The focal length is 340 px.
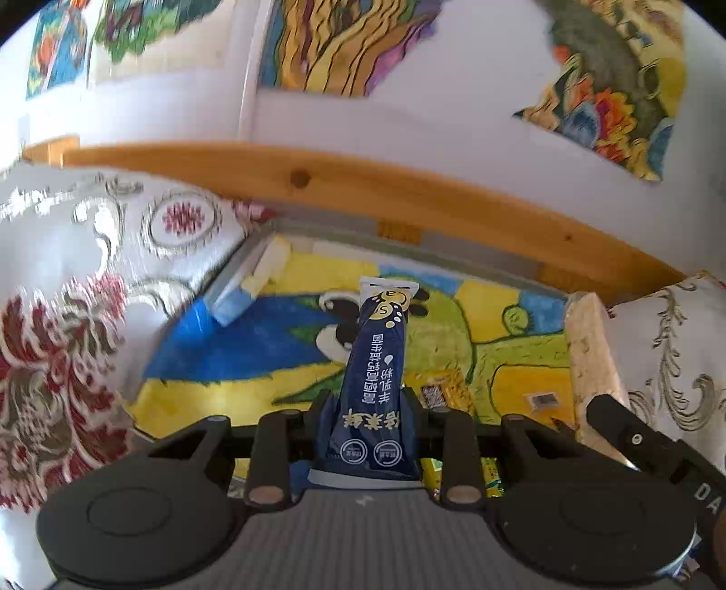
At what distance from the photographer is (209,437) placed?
0.08m

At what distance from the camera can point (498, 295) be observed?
339 millimetres

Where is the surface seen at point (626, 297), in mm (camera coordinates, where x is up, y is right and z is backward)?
(22, 324, -327)

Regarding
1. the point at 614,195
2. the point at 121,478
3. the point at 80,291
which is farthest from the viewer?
the point at 614,195

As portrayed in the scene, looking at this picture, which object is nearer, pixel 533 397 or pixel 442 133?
pixel 533 397

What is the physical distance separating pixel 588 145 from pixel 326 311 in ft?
1.21

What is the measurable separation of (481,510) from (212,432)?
7.1cm

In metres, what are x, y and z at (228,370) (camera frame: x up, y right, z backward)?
(-0.040, -0.099, -0.225)

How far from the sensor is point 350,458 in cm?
10.3

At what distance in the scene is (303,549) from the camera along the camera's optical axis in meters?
0.05

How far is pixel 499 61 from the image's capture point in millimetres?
272

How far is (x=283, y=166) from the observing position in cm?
30.3

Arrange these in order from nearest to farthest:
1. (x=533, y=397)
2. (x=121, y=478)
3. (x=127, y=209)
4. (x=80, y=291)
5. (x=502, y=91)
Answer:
(x=121, y=478)
(x=80, y=291)
(x=127, y=209)
(x=533, y=397)
(x=502, y=91)

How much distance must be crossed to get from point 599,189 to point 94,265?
538 mm

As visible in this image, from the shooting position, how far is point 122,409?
17.5 cm

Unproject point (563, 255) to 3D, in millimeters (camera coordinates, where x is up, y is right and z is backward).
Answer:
(65, 216, -319)

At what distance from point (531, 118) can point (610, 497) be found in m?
0.39

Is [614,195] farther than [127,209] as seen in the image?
Yes

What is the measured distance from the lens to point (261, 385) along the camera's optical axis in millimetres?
226

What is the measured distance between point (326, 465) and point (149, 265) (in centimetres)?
20.8

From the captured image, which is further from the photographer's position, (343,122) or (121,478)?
(343,122)

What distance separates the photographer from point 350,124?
33.4 cm

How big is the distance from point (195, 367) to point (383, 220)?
222mm
